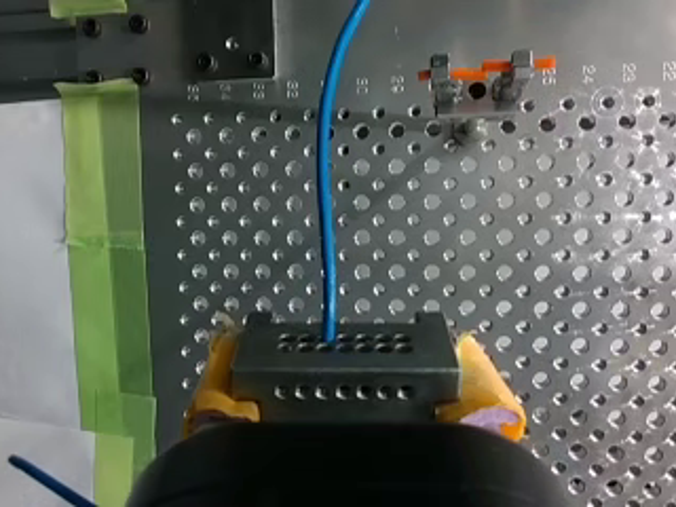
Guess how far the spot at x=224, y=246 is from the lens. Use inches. That's 15.0 inches.
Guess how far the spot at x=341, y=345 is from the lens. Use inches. That's 4.7 inches.
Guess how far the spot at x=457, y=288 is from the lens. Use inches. That's 14.1 inches.
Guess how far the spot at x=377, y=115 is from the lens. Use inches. That's 14.3 inches.
